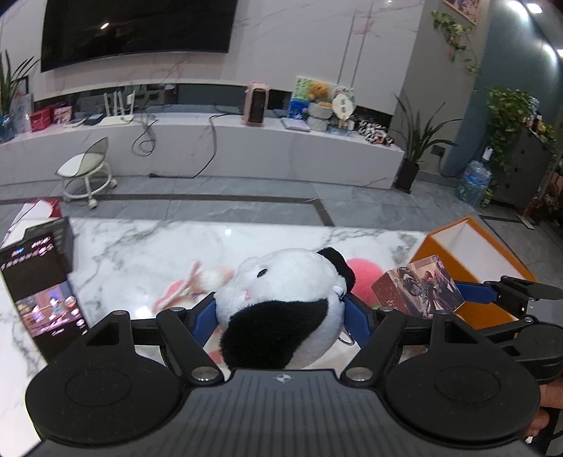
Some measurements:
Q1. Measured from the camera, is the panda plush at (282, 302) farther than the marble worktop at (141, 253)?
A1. No

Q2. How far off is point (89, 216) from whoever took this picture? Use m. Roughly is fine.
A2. Maybe 0.99 m.

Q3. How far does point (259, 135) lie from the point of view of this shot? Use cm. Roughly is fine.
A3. I'd say 134 cm.

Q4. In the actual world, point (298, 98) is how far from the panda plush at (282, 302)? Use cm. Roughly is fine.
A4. That's roughly 160 cm.

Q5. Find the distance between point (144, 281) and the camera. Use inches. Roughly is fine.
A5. It's roughly 14 in from the lens.

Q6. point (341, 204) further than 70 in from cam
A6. No

